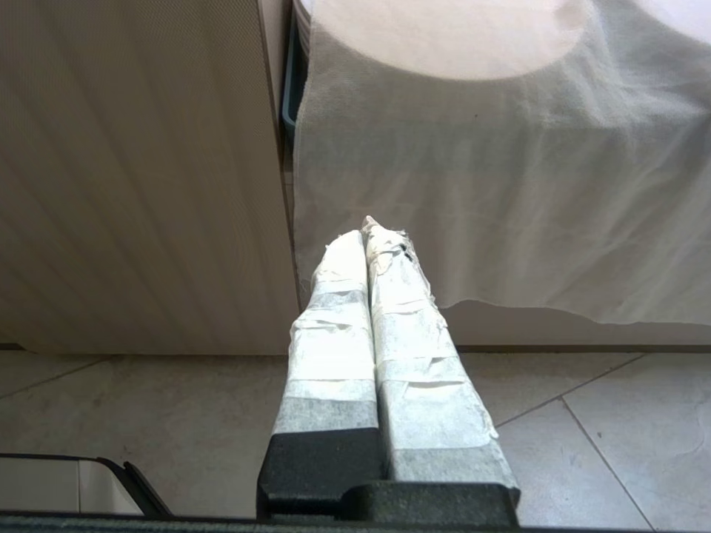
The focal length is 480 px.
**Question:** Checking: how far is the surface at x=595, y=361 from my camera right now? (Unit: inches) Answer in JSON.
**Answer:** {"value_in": 30.2}

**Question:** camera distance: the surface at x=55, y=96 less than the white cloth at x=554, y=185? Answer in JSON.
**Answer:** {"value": true}

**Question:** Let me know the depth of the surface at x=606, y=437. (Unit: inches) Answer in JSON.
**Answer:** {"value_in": 27.8}

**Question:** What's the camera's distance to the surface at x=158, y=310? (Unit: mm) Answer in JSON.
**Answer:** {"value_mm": 569}

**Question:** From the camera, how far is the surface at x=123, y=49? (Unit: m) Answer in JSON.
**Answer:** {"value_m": 0.269}

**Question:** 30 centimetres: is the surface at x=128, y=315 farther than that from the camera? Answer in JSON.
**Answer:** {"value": true}

